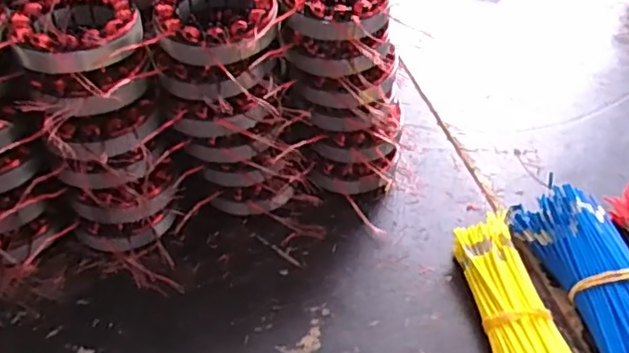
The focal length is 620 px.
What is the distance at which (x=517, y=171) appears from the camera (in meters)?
0.589

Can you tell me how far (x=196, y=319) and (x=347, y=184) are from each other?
0.172 m

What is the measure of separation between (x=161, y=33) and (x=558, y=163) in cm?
39.6

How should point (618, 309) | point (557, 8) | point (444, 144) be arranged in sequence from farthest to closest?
point (557, 8), point (444, 144), point (618, 309)

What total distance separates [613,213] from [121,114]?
418mm

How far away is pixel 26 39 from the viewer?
0.398 meters

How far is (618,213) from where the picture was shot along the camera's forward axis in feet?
1.776

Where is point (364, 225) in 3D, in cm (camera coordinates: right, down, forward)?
(4.3, 4.1, 54.2)

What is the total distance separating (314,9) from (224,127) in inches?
4.37

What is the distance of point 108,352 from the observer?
457 millimetres

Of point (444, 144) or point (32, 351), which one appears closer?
point (32, 351)

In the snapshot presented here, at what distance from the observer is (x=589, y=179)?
0.587 m

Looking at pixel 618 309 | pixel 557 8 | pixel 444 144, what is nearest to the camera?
pixel 618 309

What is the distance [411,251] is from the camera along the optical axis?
52.4cm

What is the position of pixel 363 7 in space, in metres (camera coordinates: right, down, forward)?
(0.035, -0.122, 0.435)

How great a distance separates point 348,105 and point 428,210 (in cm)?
13.7

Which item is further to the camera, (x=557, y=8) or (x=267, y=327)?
(x=557, y=8)

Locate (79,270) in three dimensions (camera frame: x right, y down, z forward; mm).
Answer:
(-189, 74, 505)

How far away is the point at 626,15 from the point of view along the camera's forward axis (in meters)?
0.800

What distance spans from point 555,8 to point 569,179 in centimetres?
33.6

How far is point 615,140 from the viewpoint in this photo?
0.628 m

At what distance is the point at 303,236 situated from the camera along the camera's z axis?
0.527 m
